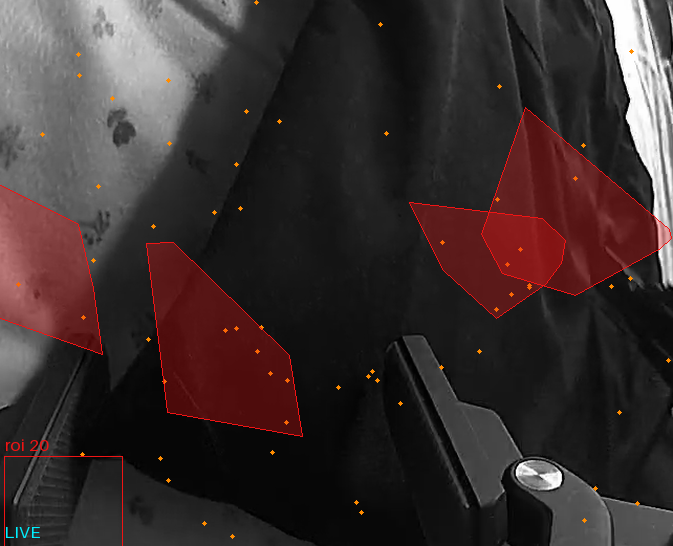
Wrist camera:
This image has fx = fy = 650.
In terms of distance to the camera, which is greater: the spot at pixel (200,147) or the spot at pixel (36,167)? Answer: spot at pixel (200,147)
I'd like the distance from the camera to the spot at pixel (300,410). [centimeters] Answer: 13.0
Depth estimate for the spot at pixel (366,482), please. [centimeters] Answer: 14.3
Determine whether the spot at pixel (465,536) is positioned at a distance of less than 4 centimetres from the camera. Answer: no
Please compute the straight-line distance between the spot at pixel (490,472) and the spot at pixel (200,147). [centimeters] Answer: 9.4
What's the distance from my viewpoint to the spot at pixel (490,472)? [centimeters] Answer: 8.8
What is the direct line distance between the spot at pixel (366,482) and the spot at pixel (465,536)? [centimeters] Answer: 6.4
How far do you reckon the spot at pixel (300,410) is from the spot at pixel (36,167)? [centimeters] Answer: 7.0
